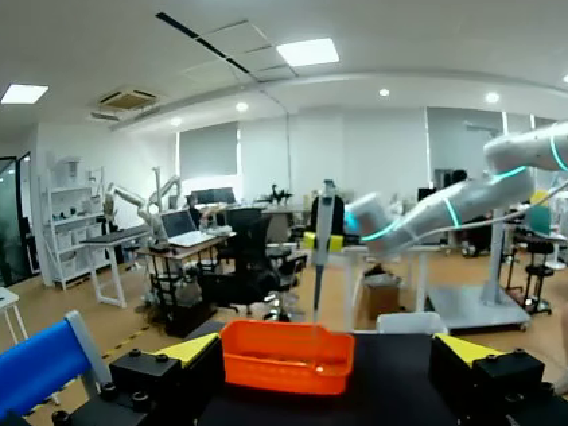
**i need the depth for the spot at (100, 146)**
4.38m

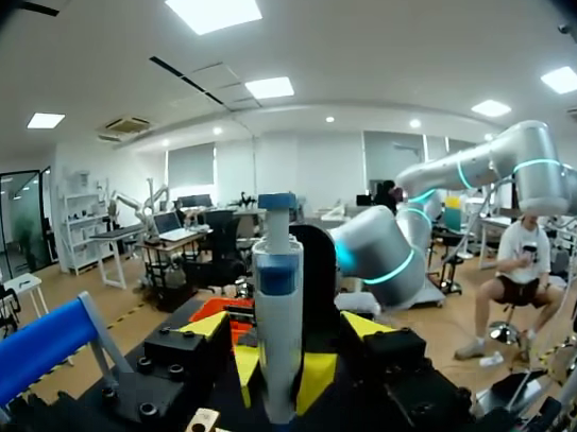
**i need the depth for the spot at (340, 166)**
5.06m

